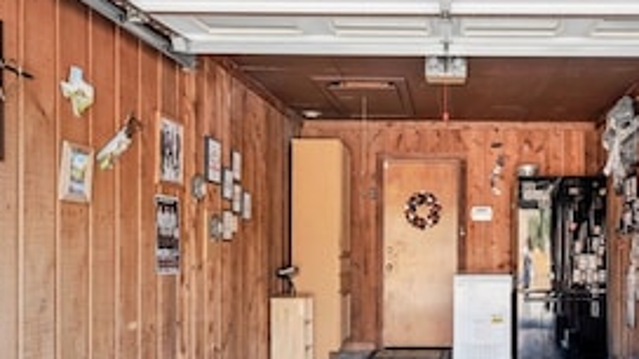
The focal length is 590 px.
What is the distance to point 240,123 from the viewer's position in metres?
4.87

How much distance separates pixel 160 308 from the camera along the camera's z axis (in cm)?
349

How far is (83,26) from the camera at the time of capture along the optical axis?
2.95 m

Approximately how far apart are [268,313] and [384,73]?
2.29 metres

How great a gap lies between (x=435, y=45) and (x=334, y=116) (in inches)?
133

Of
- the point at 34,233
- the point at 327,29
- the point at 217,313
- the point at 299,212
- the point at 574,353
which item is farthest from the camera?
the point at 299,212

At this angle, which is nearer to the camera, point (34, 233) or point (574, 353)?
point (34, 233)

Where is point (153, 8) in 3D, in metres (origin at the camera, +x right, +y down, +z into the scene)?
(-0.68, -0.74, 2.99)

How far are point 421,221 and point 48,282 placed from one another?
4373 mm

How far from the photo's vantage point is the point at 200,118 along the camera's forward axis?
4114 millimetres

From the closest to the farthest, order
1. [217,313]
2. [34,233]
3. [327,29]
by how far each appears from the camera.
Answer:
[34,233], [327,29], [217,313]

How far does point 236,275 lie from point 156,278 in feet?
3.94

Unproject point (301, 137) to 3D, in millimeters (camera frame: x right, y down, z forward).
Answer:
(-117, -426, 6675)

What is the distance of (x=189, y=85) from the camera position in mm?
3975

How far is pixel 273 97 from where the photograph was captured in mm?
5618

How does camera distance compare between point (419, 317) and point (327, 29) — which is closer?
point (327, 29)

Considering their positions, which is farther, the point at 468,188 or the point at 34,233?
the point at 468,188

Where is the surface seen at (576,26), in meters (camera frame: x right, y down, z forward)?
(1.23, -0.73, 2.72)

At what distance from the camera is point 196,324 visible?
391 cm

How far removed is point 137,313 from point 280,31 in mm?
1605

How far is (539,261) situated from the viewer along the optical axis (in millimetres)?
5284

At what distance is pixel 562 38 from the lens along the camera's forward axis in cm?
291

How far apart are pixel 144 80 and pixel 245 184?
1568mm
